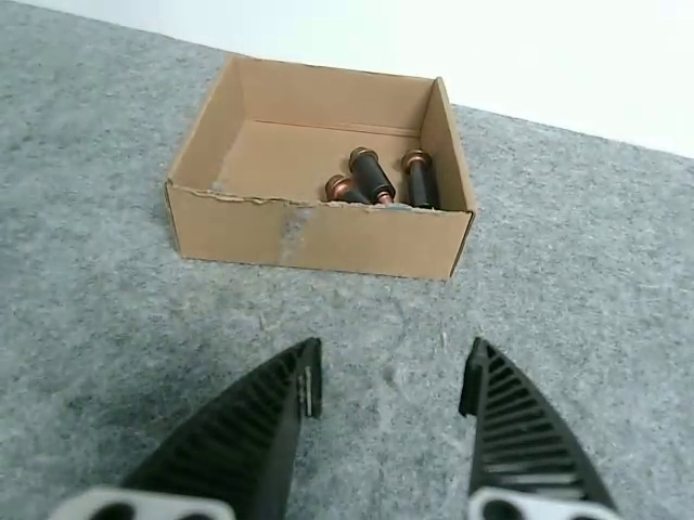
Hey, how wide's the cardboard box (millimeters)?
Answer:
149 mm
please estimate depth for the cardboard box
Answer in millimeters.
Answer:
366 mm
